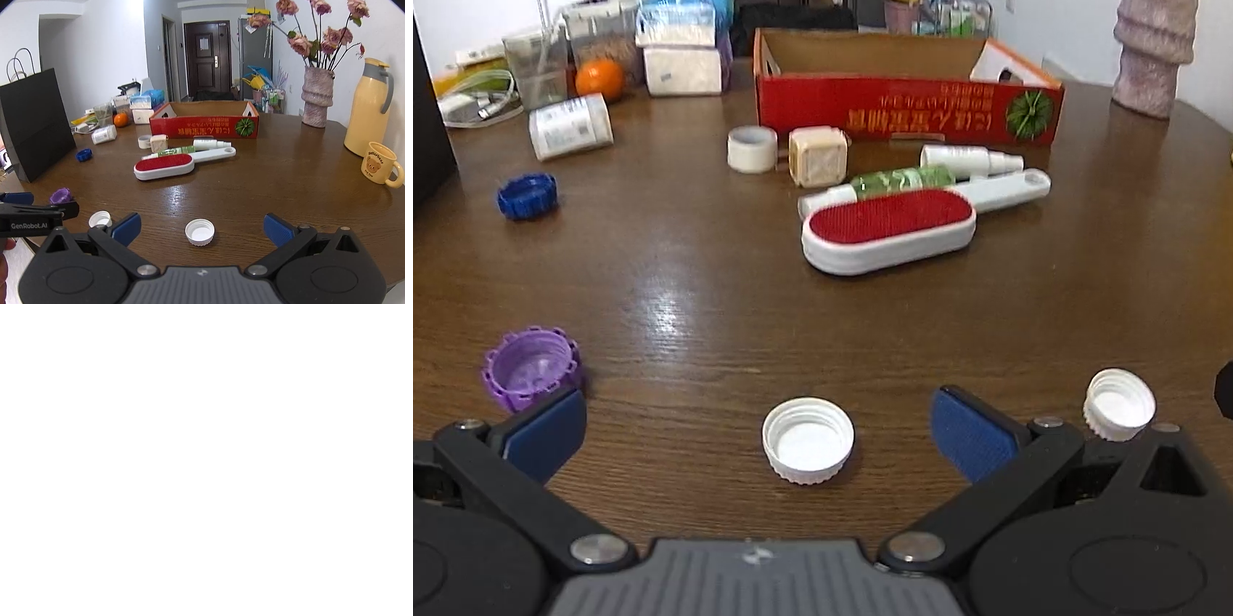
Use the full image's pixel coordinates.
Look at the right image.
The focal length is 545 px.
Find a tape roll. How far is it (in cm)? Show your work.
Pixel: (750, 147)
Edges: (726, 150), (777, 150)
Apparent size = 777 - 726 = 51 px
Actual size ≈ 4.5 cm
Depth = focal length * actual size / apparent size = 545 * 4.5 / 51 = 48.1 cm
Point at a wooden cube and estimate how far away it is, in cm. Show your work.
Pixel: (820, 155)
Edges: (788, 158), (847, 158)
Apparent size = 847 - 788 = 59 px
Actual size ≈ 4.9 cm
Depth = focal length * actual size / apparent size = 545 * 4.9 / 59 = 45.3 cm
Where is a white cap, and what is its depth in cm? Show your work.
Pixel: (807, 438)
Edges: (761, 441), (854, 441)
Apparent size = 854 - 761 = 93 px
Actual size ≈ 4.2 cm
Depth = focal length * actual size / apparent size = 545 * 4.2 / 93 = 24.6 cm
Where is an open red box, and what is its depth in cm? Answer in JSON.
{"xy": [909, 107], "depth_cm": 50.9}
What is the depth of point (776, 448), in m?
0.238
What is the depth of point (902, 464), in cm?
23.5
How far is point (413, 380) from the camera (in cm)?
27.9
